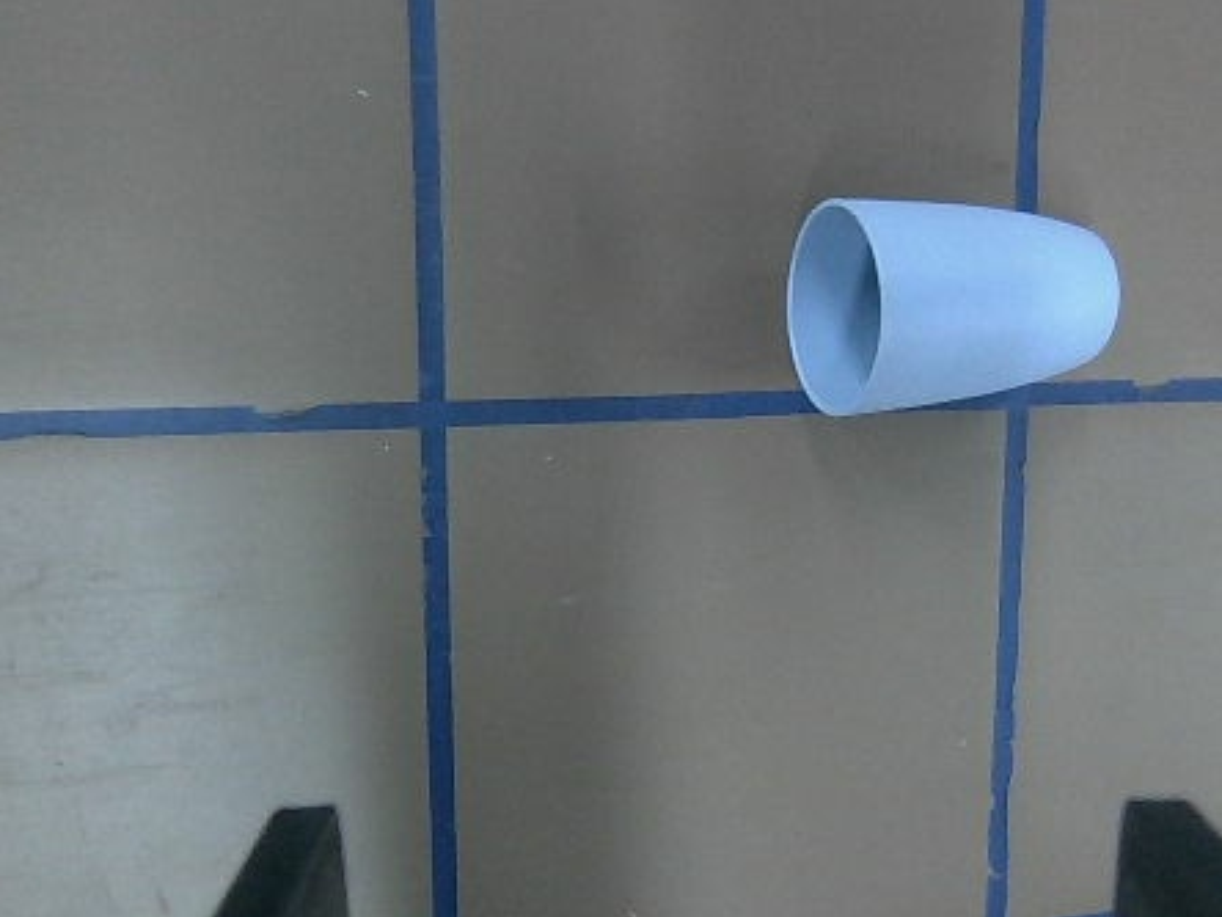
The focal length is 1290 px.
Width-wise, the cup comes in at seven centimetres.
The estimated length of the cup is twelve centimetres.
